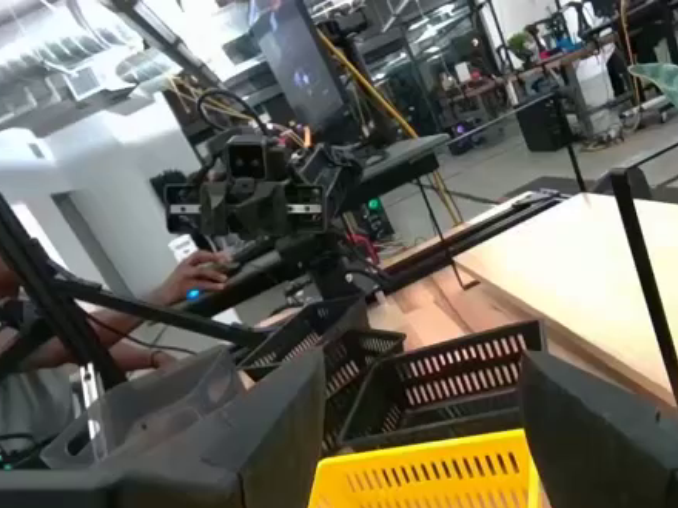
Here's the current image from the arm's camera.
In the wrist camera, up or down from the end effector centerline, how far is the yellow basket at (433,497)? Answer: down by 18.2 centimeters
How far should the hand move laterally to line up with the black basket at (436,391)? Answer: right by 3.8 centimeters
teleop check: sideways distance from claw to the yellow basket at (433,497)? Answer: right by 2.3 centimeters
Question for the scene: gripper goes 30 centimeters ahead in its facing direction — is the yellow basket at (433,497) still beyond it? Write 1 for yes and 0 for no. Answer: 0
How deep is the black basket at (436,391) relative to the fingertips, in the gripper's pointing direction? Answer: 27.5 centimeters
